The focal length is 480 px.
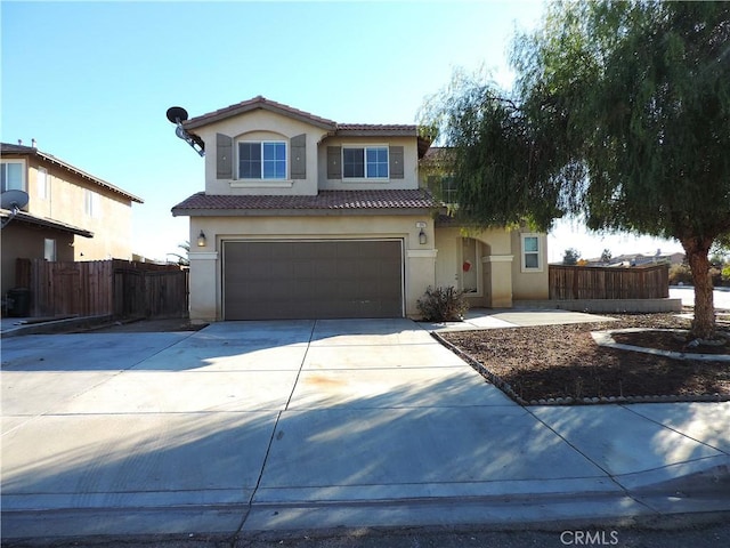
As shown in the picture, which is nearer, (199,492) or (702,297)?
(199,492)

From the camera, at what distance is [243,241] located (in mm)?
14906

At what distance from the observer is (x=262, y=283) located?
14891 mm

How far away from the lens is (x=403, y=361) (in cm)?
868

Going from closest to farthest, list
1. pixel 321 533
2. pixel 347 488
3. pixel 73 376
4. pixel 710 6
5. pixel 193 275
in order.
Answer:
1. pixel 321 533
2. pixel 347 488
3. pixel 710 6
4. pixel 73 376
5. pixel 193 275

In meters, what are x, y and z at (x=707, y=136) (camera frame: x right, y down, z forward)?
(4.42, -1.77, 6.25)

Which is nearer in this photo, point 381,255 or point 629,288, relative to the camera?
point 381,255

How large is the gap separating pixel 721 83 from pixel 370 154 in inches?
469

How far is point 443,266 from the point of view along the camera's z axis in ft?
59.5

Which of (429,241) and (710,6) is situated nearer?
(710,6)

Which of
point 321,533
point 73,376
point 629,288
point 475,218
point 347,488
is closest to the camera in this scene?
point 321,533

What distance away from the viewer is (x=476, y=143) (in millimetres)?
8594

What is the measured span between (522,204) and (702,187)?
2.68 meters

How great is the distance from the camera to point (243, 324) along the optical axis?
45.3 ft

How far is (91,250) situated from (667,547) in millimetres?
24838

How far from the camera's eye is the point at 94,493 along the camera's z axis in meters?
3.93

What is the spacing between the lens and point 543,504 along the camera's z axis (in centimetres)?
380

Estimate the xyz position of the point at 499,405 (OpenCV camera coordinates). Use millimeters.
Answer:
(1661, 1633, 6004)

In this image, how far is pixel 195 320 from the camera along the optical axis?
14492 mm

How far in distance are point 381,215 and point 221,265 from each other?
201 inches

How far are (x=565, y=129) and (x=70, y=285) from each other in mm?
16112

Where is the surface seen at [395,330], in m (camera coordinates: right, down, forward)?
(0.78, 1.46, 12.50)

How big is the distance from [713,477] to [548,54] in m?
6.41
